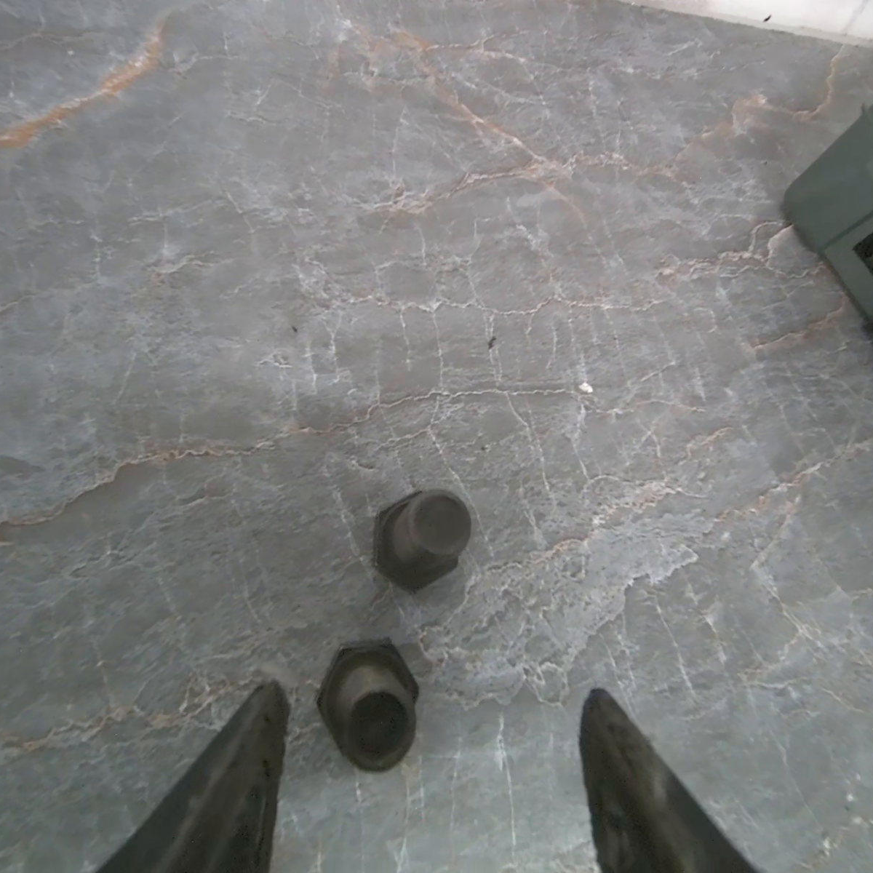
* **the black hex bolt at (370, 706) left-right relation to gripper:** left
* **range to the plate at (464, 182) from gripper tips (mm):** Not in the image
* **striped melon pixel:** No striped melon visible
